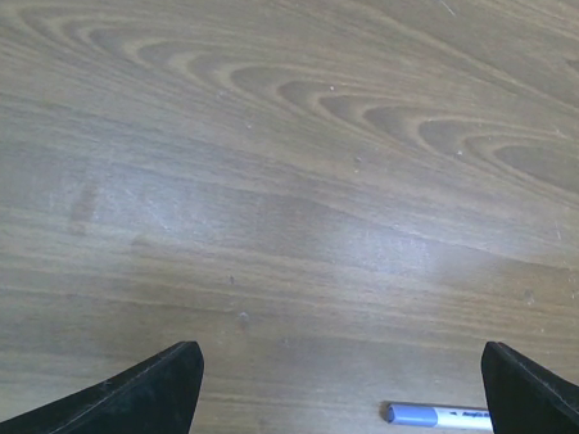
Q1. Quick one: lateral offset from the jaws to the blue-capped white marker at x=416, y=415?
A1. right by 4.0 centimeters

Q2. How far ahead, along the approach direction, is the blue-capped white marker at x=416, y=415 from the gripper fingers?
A2. about 5.8 centimeters

